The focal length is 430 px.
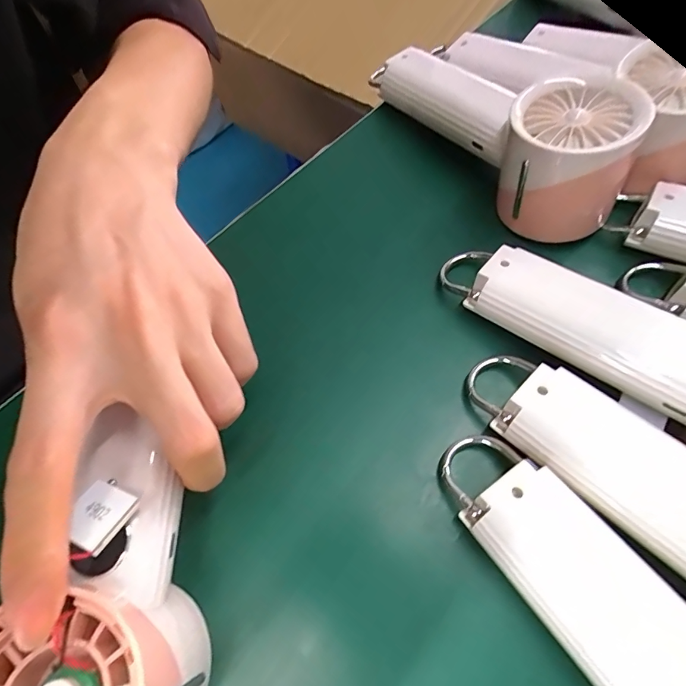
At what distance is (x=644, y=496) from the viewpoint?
16.1 cm

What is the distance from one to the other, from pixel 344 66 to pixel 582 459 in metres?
0.436

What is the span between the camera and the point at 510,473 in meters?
0.168

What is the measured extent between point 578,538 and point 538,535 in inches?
0.58

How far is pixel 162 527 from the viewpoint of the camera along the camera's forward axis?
157 millimetres

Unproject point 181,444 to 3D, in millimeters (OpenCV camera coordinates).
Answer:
(-54, 34, 144)

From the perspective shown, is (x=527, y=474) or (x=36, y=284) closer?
(x=36, y=284)

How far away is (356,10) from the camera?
42.1 centimetres

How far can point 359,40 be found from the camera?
16.67 inches

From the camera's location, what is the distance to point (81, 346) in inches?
5.63

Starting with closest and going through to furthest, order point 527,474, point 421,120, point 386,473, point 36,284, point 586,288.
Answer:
point 36,284 < point 527,474 < point 586,288 < point 421,120 < point 386,473

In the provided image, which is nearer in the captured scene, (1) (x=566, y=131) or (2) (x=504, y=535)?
(2) (x=504, y=535)

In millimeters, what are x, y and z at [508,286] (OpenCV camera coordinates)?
(79, -27, 205)

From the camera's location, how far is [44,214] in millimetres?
159

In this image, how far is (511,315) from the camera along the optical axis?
20.4 centimetres

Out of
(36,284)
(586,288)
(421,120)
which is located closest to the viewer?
(36,284)

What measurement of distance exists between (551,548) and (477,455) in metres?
0.049

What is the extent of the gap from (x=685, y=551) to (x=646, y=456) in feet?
0.109

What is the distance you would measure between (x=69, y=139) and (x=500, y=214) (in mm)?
222

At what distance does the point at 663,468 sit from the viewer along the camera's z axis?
6.46 inches

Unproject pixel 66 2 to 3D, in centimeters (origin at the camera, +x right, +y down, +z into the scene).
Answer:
(-14.4, -17.8, 22.5)

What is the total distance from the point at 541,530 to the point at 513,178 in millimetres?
170

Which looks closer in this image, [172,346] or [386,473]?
[172,346]
